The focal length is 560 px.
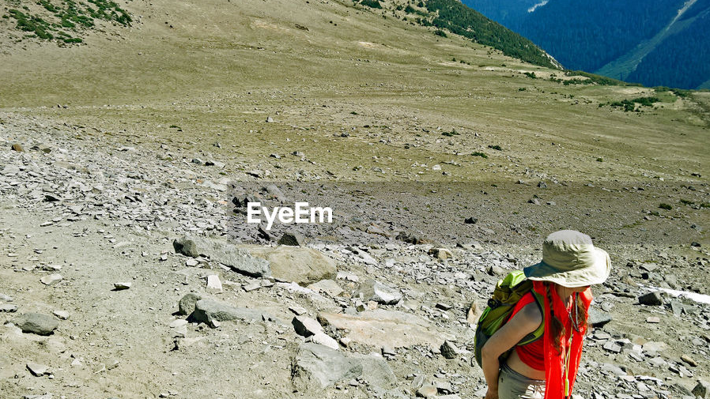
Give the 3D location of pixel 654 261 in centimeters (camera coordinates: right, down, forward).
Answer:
(837, 172, 1526)

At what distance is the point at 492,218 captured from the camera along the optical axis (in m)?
17.2

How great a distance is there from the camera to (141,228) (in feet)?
35.8

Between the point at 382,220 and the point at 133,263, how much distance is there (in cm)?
761

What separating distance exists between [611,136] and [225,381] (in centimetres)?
3390

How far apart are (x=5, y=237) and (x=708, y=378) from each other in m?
11.8

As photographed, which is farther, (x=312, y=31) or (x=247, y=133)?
(x=312, y=31)

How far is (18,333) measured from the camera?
22.3 ft

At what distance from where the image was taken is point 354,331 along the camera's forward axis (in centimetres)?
800

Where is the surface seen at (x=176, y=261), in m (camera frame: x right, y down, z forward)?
(-2.96, 1.04, 9.44)

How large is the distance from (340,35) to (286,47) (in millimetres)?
13358

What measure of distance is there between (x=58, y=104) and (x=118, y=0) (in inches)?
1101

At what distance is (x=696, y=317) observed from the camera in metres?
11.1

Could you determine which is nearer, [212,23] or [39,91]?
[39,91]

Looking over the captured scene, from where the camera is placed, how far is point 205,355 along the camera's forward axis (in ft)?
22.7

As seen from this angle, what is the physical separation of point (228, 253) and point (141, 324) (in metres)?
2.45

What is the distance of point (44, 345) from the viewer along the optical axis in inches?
263

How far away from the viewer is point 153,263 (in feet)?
30.6

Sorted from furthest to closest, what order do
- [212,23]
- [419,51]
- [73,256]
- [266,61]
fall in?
1. [419,51]
2. [212,23]
3. [266,61]
4. [73,256]

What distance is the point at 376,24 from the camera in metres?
78.4

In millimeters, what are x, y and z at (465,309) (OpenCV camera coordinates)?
(1985, 1972, 9911)

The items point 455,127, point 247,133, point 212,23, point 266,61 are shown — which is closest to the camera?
point 247,133

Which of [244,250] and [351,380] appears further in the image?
[244,250]
